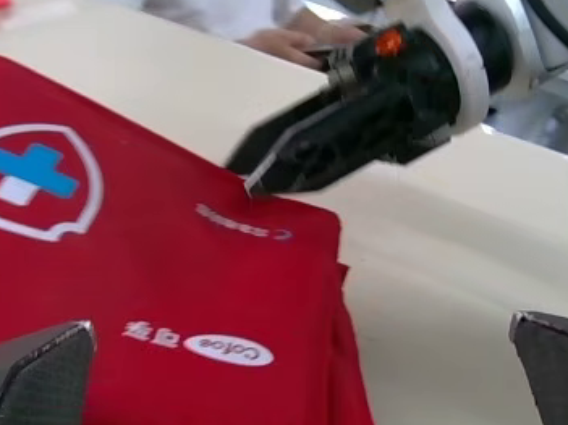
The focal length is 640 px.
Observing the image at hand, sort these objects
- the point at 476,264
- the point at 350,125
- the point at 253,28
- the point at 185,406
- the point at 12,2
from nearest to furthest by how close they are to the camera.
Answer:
the point at 185,406
the point at 350,125
the point at 476,264
the point at 12,2
the point at 253,28

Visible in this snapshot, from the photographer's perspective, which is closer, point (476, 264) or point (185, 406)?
point (185, 406)

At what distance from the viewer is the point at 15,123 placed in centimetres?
25.3

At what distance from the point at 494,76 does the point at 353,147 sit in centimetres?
7.5

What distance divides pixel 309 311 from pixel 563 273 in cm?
27.9

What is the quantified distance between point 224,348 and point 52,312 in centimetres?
5.9

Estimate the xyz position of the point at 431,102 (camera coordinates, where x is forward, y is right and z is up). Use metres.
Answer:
(0.287, 0.064, 0.047)

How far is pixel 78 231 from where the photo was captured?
23.1 centimetres

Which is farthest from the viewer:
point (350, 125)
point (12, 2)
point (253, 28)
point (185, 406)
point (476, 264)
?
point (253, 28)

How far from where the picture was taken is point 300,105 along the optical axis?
13.12 inches

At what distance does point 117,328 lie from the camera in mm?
208

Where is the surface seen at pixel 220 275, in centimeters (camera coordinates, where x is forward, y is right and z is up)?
(24.8, -2.5, -2.5)

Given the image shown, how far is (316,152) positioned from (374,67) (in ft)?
0.15

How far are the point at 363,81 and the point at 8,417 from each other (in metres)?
0.25

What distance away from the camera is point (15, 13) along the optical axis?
0.68 metres

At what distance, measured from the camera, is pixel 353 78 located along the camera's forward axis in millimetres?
300

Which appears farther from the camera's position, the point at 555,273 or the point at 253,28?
the point at 253,28

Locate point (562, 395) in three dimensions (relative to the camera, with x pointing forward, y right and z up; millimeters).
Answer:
(90, 40, -26)

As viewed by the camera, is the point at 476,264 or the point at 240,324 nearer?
the point at 240,324

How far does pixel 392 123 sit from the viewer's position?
0.29 metres

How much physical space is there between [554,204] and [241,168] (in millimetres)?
343

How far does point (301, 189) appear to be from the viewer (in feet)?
0.96

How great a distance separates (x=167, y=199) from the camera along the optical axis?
0.27m
